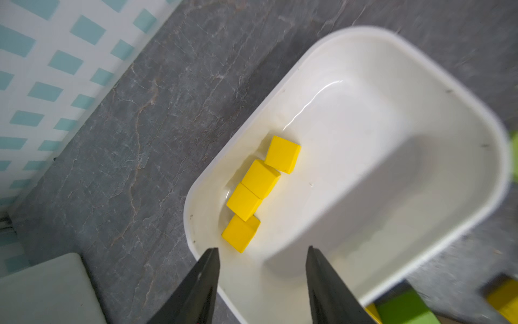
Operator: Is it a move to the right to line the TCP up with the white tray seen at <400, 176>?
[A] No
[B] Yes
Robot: [B]
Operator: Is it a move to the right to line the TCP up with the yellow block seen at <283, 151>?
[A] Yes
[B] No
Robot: [A]
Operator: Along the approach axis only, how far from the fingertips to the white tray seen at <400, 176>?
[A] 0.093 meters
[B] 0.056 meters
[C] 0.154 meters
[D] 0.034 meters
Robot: [A]
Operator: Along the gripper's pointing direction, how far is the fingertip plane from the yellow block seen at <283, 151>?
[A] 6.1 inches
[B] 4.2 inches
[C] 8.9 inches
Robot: [B]
